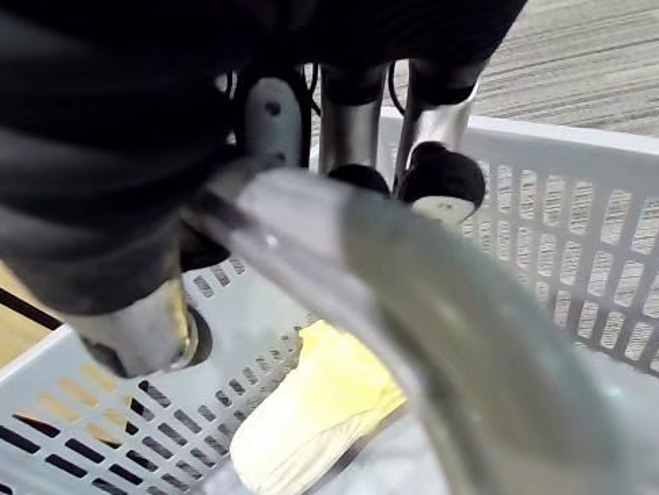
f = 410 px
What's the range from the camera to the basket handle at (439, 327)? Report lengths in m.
Around 0.067 m.
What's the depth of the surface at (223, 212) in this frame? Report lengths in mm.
Around 76 mm.
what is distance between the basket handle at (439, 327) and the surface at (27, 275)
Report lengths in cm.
Around 7.3 cm.
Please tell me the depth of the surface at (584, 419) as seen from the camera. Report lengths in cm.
Around 6.8 cm.
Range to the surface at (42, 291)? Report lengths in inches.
Around 2.8 in.
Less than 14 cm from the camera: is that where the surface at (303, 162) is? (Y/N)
Y.
